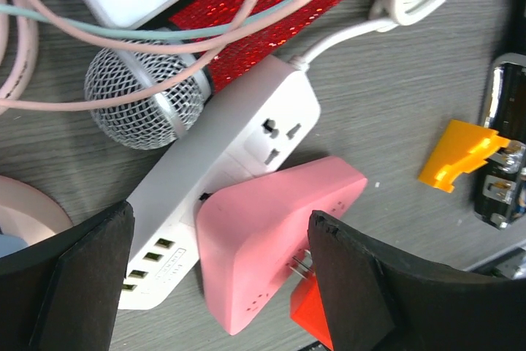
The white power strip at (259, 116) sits 0.051 m from the gripper's fingertips.
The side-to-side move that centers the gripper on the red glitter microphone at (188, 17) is 0.013 m left.
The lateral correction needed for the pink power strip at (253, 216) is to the right.
